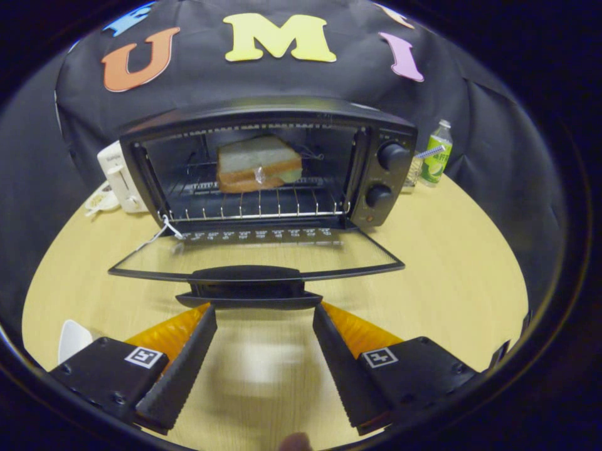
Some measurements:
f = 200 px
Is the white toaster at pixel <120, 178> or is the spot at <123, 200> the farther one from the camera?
spot at <123, 200>
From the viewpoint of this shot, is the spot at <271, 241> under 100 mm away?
No
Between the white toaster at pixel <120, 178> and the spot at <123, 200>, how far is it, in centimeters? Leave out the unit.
5.9
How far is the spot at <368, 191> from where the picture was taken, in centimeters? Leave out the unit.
24.1
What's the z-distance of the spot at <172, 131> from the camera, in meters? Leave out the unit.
0.141
